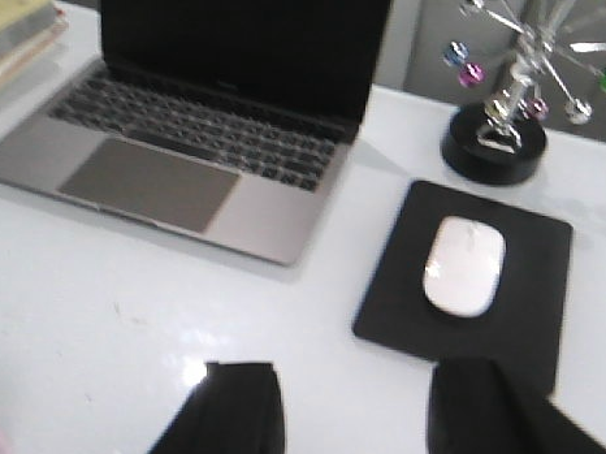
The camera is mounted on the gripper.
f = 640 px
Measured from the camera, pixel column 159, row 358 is forty-eight centimetres away.
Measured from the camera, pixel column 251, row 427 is nine centimetres away.
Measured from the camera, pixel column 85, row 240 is fifty-five centimetres away.
